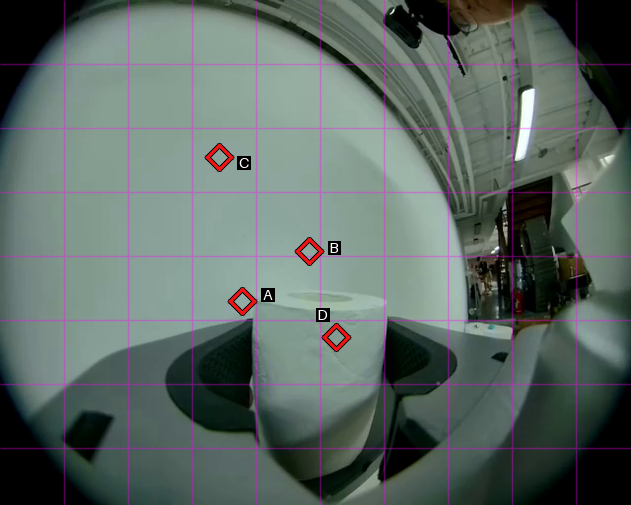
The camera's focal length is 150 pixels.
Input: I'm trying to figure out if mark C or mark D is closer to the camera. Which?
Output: mark D
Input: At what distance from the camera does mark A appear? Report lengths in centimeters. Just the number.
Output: 10.1
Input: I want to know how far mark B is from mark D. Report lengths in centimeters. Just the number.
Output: 10.0
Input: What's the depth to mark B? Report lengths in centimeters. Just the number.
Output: 14.6
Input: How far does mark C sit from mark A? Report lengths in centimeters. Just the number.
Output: 12.6
